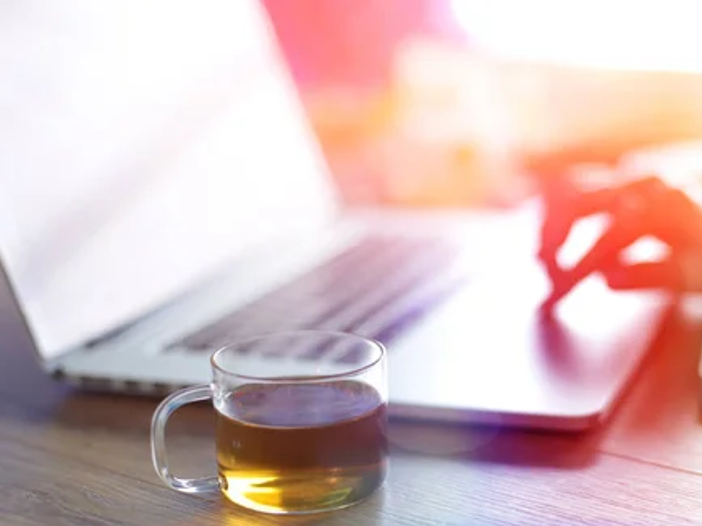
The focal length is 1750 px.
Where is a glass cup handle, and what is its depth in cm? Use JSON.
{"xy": [160, 441], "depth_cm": 79.3}
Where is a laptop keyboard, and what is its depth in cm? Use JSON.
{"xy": [342, 296], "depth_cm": 105.4}
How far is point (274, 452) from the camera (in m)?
0.777
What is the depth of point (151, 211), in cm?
104.3
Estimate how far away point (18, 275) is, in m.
0.920
